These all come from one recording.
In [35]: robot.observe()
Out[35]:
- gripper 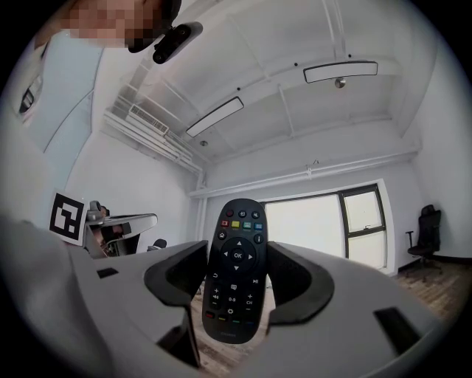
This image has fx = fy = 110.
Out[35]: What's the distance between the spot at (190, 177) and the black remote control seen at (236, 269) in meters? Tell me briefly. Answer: Estimated: 3.53 m.
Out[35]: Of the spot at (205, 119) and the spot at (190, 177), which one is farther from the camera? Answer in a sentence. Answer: That would be the spot at (190, 177).
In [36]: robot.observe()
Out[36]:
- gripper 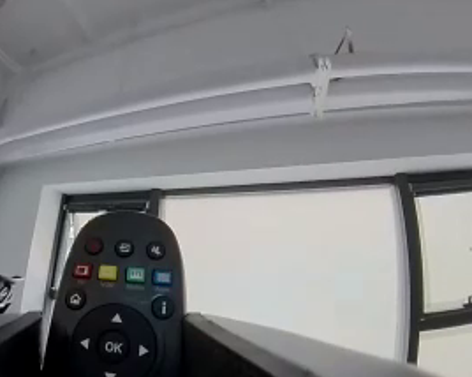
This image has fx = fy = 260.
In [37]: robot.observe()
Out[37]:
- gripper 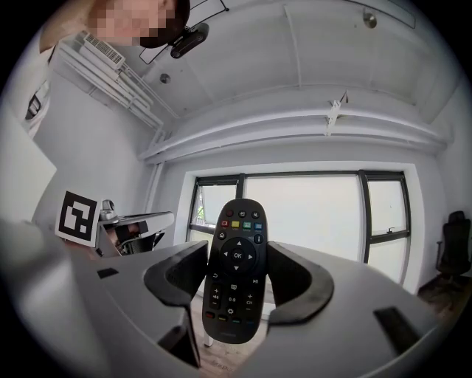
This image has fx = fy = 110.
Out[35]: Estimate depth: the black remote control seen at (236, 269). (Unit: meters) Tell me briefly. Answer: Somewhere near 0.09 m.
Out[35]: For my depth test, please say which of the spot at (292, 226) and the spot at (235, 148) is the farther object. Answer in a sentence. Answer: The spot at (235, 148) is the farther one.
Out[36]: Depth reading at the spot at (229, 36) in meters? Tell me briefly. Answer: 1.88 m or so.
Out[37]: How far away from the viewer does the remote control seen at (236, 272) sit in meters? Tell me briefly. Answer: Around 0.09 m.
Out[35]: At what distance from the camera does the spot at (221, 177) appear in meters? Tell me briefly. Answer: About 3.12 m.
